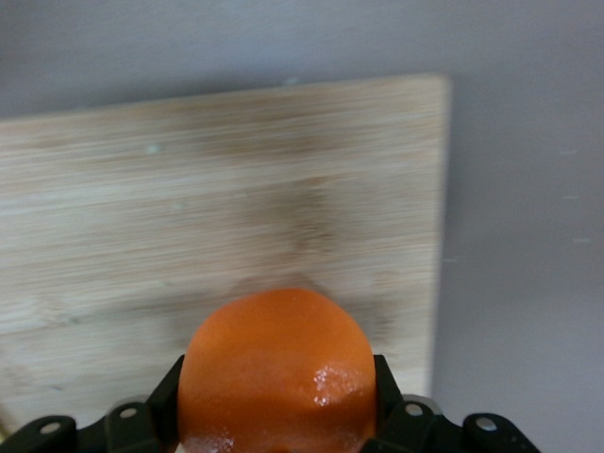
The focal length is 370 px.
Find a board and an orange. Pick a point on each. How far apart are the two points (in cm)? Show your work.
Board: at (149, 212), depth ≈ 14.8 cm
Orange: at (277, 375), depth ≈ 11.3 cm
Gap in the image plane ≈ 7.6 cm
Depth gap = 14.8 − 11.3 = 3.5 cm
Distance = √(gap in the image plane² + depth gap²) = √(7.6² + 3.5²) = 8.4 cm
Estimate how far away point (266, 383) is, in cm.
11.3
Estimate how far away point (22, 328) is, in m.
0.166
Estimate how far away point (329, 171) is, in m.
0.149
